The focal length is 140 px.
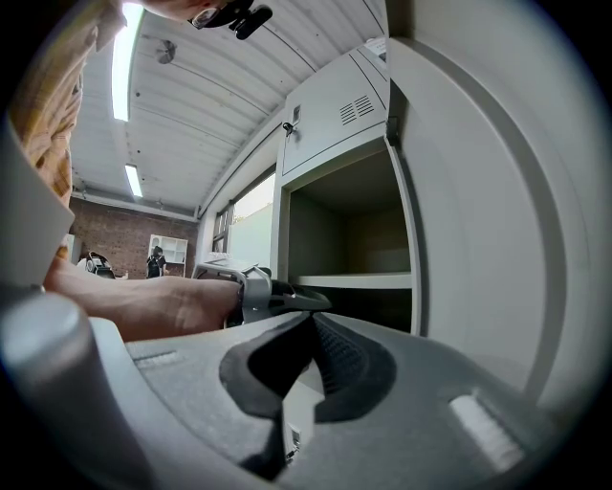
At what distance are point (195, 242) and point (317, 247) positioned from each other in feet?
14.91

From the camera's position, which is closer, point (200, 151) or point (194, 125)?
point (194, 125)

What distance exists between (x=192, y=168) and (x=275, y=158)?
5.817ft

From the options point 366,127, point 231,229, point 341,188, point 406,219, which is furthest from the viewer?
point 231,229

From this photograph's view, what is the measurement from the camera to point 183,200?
10.360 feet

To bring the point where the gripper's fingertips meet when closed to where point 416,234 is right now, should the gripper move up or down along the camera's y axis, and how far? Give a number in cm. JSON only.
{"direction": "up", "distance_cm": 6.1}

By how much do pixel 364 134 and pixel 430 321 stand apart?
0.28 meters

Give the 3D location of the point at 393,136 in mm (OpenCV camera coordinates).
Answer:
(128, -157, 168)

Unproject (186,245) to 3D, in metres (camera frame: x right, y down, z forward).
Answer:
(-3.432, 0.095, 3.412)

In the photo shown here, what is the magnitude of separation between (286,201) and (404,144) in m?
0.26

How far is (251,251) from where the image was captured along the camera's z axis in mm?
2052

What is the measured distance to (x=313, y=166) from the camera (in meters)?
0.28

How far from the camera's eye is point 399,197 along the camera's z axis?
424 mm

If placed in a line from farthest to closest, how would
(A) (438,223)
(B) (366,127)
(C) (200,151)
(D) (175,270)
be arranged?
(D) (175,270)
(C) (200,151)
(B) (366,127)
(A) (438,223)

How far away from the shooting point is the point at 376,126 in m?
0.19

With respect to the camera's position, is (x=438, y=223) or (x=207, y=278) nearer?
(x=438, y=223)

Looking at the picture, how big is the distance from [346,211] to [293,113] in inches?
16.18

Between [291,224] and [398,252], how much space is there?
419 millimetres

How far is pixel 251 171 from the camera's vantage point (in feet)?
6.71

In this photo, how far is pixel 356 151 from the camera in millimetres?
221

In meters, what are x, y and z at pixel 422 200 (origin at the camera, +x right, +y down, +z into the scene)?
(0.133, -0.049, 0.139)

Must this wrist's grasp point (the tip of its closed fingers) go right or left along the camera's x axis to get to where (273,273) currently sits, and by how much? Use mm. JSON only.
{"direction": "left", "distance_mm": 66}

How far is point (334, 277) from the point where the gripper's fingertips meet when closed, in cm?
17.3

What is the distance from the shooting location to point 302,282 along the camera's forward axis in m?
0.32

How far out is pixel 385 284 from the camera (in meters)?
0.21

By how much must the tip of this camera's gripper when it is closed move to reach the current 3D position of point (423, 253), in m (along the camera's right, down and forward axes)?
(0.137, -0.041, 0.031)

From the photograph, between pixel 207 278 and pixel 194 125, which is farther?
pixel 194 125
